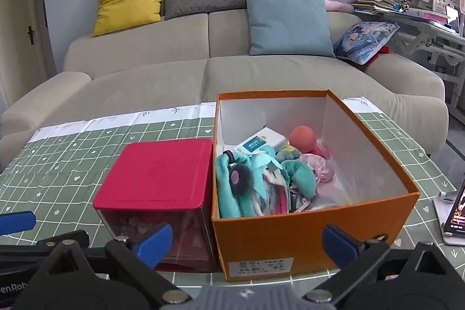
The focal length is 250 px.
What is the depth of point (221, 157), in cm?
25.2
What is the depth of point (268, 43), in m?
1.067
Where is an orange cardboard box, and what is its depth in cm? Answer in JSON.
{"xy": [374, 173], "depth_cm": 29.6}
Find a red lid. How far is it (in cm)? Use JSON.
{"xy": [165, 175], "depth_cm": 23.7}
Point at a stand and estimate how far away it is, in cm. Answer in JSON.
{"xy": [443, 203], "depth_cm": 32.3}
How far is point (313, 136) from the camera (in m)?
0.436
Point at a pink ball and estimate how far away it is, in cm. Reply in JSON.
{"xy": [303, 139], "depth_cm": 42.9}
